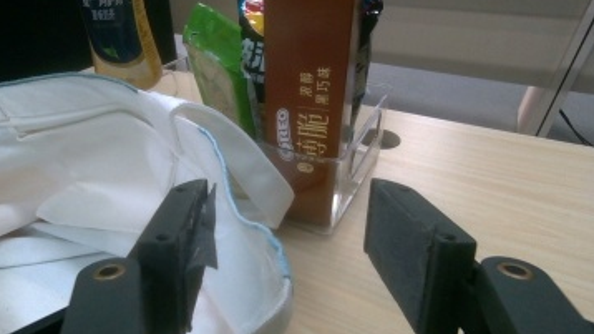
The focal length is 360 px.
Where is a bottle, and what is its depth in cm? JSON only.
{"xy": [125, 50], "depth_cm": 30.9}
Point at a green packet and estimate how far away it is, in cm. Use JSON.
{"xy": [213, 32], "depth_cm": 27.5}
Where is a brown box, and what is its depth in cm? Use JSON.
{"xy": [312, 9], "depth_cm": 20.6}
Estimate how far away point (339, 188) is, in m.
0.28
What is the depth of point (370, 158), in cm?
37.5
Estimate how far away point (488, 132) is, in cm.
42.7
